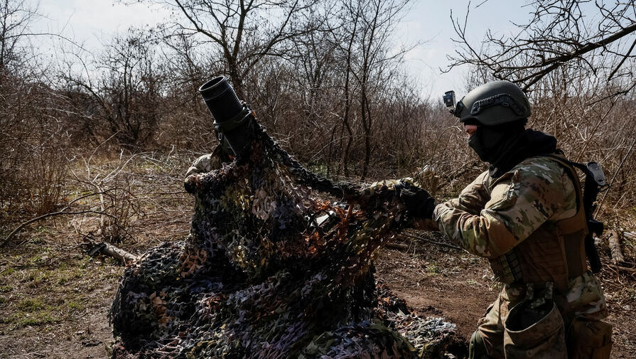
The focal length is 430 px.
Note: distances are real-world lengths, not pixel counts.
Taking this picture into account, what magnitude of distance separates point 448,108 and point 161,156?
23.9 feet

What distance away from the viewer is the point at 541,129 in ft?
21.2

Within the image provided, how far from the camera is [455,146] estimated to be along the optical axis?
923cm

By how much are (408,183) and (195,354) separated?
5.04 feet

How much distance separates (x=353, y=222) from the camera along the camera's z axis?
2369mm

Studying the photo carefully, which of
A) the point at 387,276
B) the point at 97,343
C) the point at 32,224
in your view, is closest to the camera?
the point at 97,343

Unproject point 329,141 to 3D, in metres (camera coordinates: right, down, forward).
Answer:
(0.28, -0.93, 10.47)

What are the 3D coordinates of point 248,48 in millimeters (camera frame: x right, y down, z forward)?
(-1702, -3196, 10562)

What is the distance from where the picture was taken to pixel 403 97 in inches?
487

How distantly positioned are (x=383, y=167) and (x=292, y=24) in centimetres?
435

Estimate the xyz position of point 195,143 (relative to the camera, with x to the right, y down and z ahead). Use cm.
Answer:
(-273, -81, 961)

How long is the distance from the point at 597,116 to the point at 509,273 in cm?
535

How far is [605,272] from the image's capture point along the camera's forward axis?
17.4 feet

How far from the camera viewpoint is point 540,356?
6.72ft

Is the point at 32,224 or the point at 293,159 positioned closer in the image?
the point at 293,159

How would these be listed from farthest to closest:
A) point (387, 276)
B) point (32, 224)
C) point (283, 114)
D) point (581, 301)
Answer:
point (283, 114)
point (32, 224)
point (387, 276)
point (581, 301)

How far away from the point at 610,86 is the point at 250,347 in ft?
22.6

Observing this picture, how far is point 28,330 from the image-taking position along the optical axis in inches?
162

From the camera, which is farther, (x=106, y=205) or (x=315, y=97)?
(x=315, y=97)

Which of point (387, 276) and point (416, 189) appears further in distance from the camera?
point (387, 276)

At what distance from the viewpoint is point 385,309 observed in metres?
3.00

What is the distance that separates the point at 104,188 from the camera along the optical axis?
783cm

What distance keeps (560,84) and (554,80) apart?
5.1 inches
